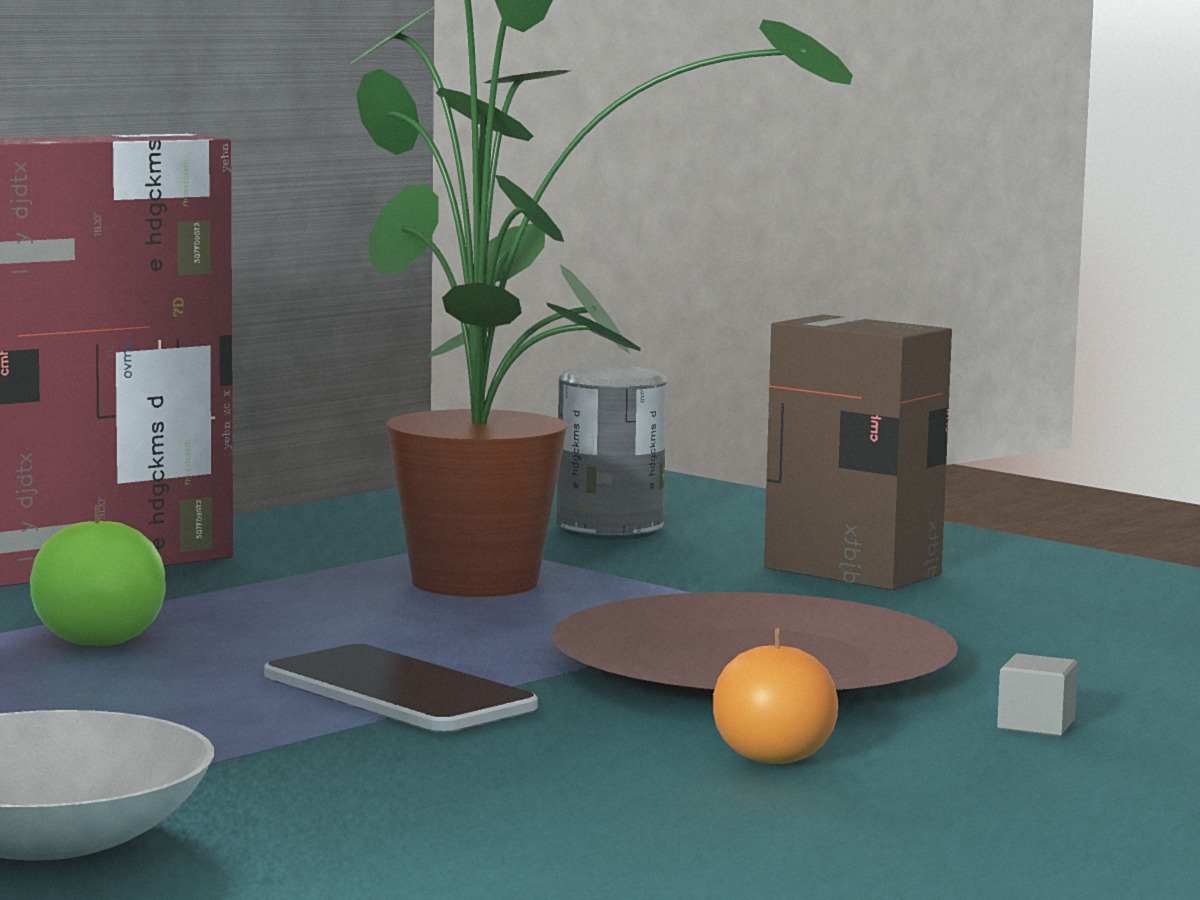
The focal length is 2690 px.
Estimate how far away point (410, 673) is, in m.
1.442
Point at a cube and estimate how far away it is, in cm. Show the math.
Position in the image: (1037, 694)
Edges: (1033, 733), (1041, 656)
Span in the image = √((1041 − 1033)² + (733 − 656)²) = 77 px
Physical span ≈ 4.1 cm
Depth = focal length × physical span ÷ span in the image = 2690 × 4.1 ÷ 77 = 143.2 cm
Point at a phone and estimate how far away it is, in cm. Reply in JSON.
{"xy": [401, 687], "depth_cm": 141.3}
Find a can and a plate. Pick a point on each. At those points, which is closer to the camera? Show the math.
Can: pixel (612, 452), depth ≈ 181.6 cm
Plate: pixel (746, 621), depth ≈ 157.9 cm
Depths: 157.9 < 181.6
Closer to the camera: plate
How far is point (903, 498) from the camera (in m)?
1.692
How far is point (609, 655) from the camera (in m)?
1.478
